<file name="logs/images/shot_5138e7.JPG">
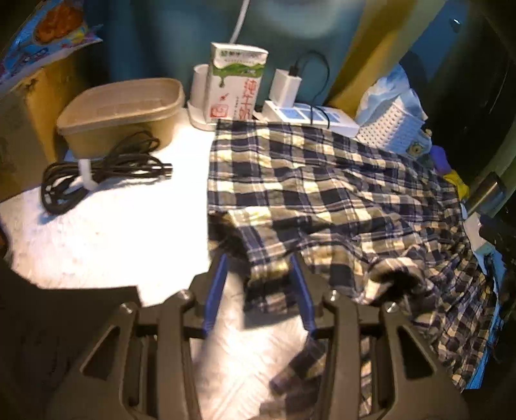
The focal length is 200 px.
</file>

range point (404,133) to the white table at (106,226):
46 cm
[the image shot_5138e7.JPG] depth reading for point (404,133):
27 cm
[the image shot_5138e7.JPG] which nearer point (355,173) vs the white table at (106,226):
the white table at (106,226)
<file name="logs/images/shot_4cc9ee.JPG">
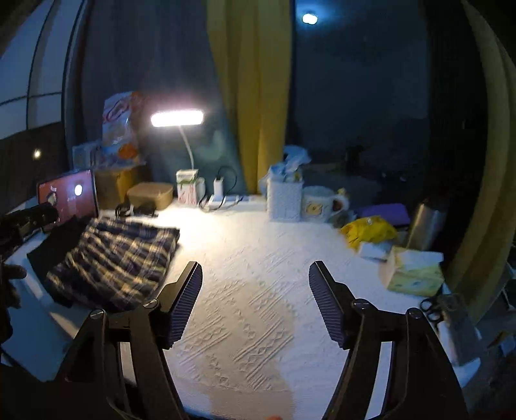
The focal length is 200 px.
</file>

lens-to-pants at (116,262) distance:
31 cm
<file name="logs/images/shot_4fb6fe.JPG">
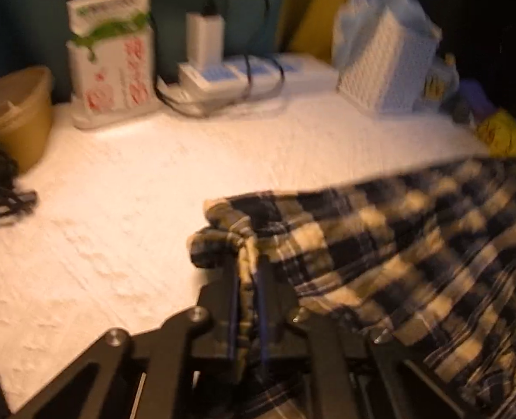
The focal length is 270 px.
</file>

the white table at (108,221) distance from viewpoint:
15 cm
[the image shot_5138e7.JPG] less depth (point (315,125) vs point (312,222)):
point (312,222)
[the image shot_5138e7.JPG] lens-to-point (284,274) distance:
12 cm
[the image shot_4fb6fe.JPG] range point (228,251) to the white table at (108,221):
9 cm
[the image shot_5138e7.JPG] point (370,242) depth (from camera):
19 cm
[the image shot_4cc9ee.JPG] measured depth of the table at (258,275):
37 cm
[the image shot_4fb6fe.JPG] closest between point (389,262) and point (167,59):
point (389,262)
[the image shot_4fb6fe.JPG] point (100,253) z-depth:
13 cm
